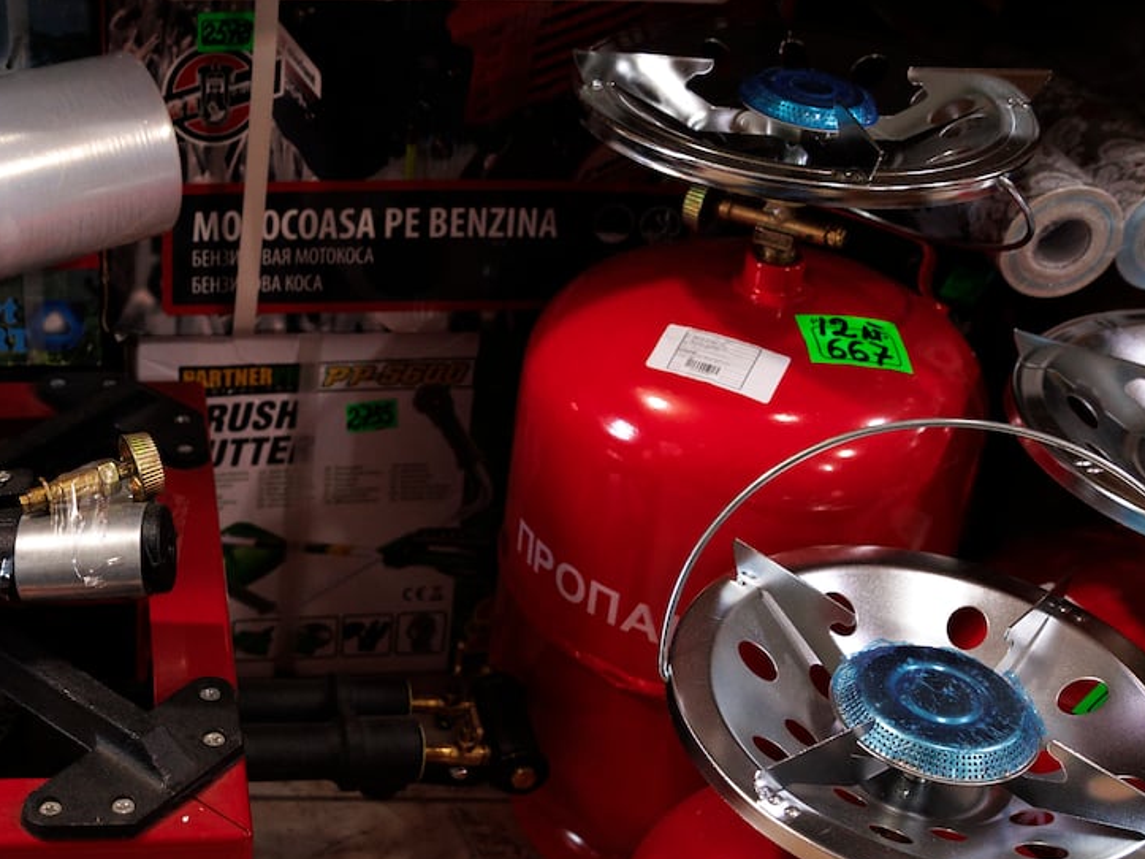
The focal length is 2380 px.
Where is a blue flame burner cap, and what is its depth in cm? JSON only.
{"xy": [936, 713], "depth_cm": 90.1}
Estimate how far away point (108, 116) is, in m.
1.063
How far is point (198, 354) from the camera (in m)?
1.253
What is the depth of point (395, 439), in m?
1.301
